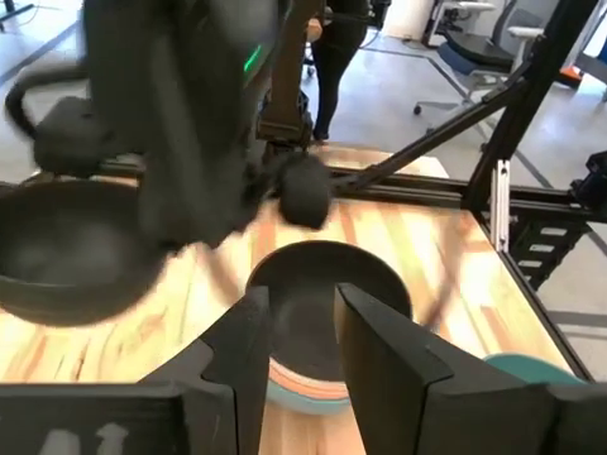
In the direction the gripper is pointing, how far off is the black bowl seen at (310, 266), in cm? 29.9
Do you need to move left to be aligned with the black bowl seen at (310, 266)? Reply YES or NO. NO
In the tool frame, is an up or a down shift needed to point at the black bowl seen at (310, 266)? down
